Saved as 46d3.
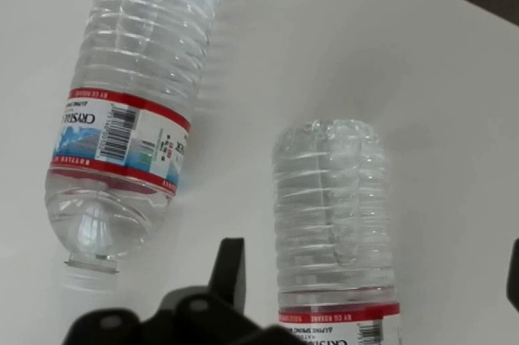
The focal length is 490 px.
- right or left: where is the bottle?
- Right.
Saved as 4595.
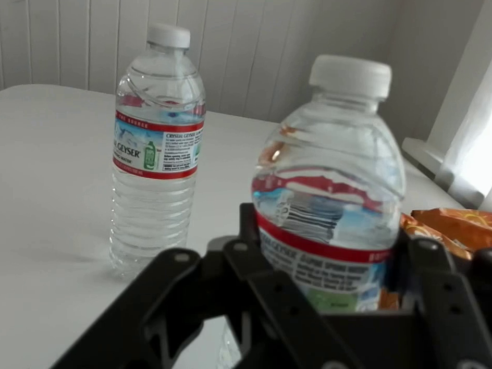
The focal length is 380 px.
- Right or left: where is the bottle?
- Left.
